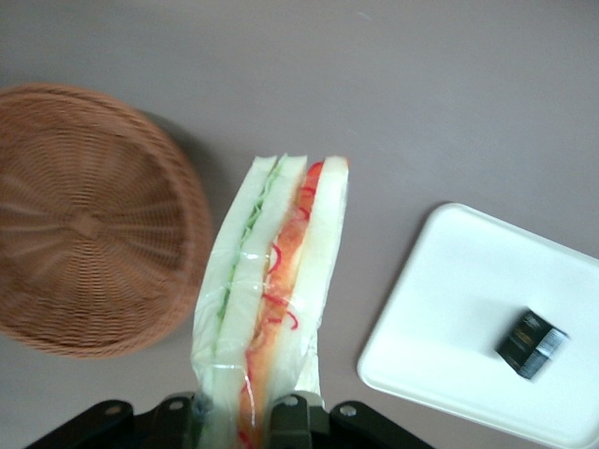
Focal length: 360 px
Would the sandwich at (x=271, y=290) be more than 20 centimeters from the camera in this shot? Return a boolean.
False

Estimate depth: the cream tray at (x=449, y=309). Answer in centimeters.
46.8

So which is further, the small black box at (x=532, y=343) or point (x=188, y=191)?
small black box at (x=532, y=343)

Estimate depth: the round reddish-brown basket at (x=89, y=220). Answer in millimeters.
410

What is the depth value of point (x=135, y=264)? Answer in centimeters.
42.6

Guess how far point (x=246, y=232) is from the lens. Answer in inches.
5.6

